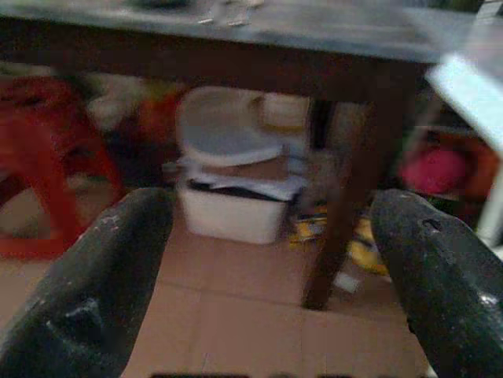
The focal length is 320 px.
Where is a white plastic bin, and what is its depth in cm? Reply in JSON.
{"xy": [214, 214], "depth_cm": 91.2}
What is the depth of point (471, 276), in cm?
6.0
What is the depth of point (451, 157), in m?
0.869
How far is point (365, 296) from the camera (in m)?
0.888
